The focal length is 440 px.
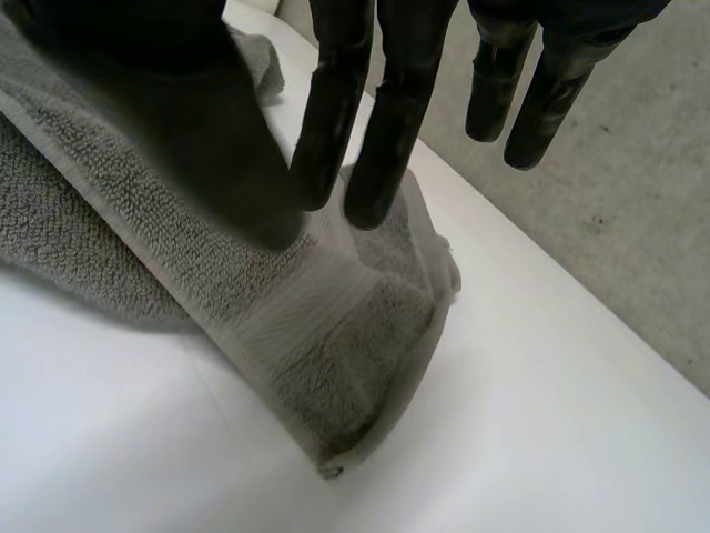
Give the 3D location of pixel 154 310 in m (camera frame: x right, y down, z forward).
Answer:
(-0.099, 0.024, 0.219)

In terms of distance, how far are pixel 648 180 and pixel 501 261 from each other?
210 millimetres

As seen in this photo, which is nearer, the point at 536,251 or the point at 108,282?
the point at 108,282

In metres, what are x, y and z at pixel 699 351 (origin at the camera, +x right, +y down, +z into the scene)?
(0.412, 0.105, 0.512)

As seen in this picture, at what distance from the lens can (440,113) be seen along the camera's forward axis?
27.99 inches

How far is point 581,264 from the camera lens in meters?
0.59

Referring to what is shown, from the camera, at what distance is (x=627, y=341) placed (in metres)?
0.52

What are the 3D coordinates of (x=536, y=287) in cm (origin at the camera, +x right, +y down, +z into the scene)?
(21.8, 2.9, 51.4)

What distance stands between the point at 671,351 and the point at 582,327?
0.451ft

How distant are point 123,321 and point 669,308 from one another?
0.59 meters

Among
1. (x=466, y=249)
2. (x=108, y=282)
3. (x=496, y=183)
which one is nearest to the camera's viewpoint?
(x=108, y=282)

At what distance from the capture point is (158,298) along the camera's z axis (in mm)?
221

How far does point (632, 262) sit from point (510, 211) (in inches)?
6.81

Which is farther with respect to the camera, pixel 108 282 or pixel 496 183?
pixel 496 183

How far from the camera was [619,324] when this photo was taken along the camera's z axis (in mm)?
549

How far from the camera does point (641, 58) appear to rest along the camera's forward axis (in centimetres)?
52.3

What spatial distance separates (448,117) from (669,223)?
1.133ft

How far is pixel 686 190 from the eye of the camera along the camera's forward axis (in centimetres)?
50.6

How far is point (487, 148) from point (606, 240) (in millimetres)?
215

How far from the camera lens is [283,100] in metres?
0.56

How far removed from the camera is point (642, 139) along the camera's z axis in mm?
530

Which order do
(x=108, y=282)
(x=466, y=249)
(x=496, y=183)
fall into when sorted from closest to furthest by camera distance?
(x=108, y=282) → (x=466, y=249) → (x=496, y=183)
